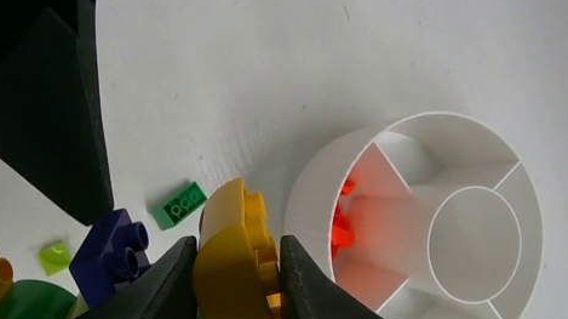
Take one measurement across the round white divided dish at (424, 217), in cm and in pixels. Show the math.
Real size: about 16.0 cm
Edge pixels: (285, 224), (541, 217)
Size in the image = sqrt((541 - 285)^2 + (224 - 217)^2) = 256 px
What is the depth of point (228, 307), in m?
0.131
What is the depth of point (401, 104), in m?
0.375
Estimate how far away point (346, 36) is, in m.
0.361
